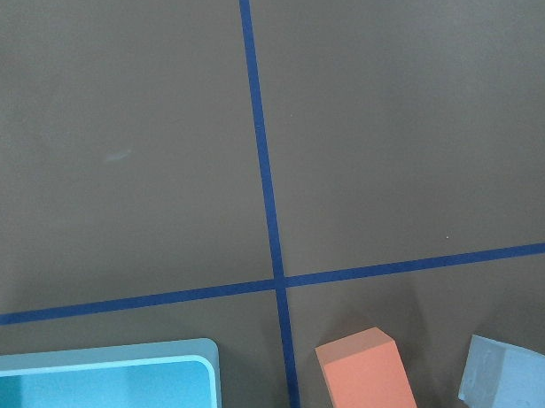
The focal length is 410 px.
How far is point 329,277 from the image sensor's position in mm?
396

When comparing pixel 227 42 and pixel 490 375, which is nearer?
pixel 490 375

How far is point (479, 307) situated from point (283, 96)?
28.4 cm

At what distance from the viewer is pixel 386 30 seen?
421 mm

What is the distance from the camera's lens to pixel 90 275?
390 millimetres

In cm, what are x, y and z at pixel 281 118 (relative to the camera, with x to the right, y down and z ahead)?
(0.9, -8.6, 40.9)

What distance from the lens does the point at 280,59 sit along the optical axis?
41.5cm

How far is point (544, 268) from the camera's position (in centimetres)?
40.3

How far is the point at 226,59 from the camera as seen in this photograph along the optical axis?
0.413m

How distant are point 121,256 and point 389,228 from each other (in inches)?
10.21

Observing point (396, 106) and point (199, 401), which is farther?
point (396, 106)

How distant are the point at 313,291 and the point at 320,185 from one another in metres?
0.103

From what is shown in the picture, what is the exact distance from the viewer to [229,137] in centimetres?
40.6

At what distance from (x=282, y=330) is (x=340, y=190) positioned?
0.480 ft

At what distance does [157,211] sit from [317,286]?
0.559 ft

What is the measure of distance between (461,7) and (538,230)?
0.242m

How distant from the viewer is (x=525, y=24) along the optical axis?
1.398 ft

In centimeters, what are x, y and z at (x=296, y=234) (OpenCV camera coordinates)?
(2.3, 2.9, 39.9)

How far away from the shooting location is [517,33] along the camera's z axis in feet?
1.394

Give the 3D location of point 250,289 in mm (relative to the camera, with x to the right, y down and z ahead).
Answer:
(-21, 82, 393)

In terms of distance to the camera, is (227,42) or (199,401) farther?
(227,42)
